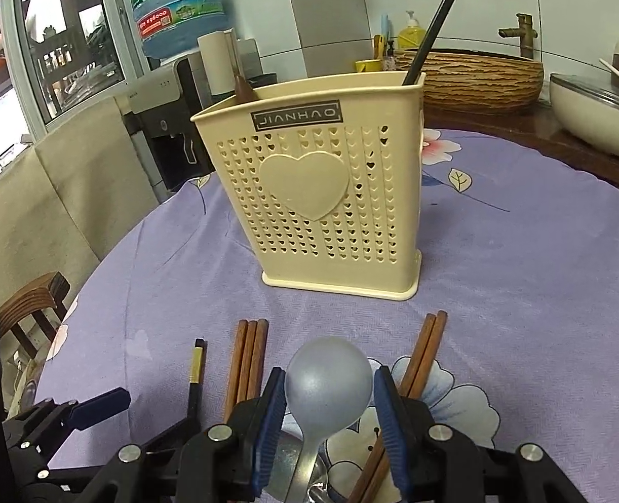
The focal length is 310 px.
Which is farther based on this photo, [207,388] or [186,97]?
[186,97]

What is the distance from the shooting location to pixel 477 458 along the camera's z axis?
55mm

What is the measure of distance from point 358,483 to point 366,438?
0.028 metres

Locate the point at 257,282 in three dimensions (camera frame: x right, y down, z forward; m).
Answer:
(-0.047, 0.027, 0.275)

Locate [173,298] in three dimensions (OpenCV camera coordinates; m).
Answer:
(-0.135, 0.042, 0.285)

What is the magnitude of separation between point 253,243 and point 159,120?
2.487ft

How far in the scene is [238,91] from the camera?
213 millimetres

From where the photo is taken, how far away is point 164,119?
75.8cm

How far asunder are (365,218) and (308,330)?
0.297 feet

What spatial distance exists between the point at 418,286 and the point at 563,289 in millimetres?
124

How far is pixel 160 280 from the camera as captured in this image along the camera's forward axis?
312 millimetres

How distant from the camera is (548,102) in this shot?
2.057 ft

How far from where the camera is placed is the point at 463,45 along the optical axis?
756 mm

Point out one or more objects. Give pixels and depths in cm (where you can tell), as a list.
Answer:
- cream pan [602,115]
- woven basket [480,80]: 49.5 cm
- black chopstick [432,29]
- grey spoon [328,384]: 11.2 cm

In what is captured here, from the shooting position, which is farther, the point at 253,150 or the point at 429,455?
the point at 253,150

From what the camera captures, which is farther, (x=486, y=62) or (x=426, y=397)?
(x=486, y=62)

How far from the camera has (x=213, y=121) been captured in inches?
6.92

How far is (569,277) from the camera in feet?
0.628
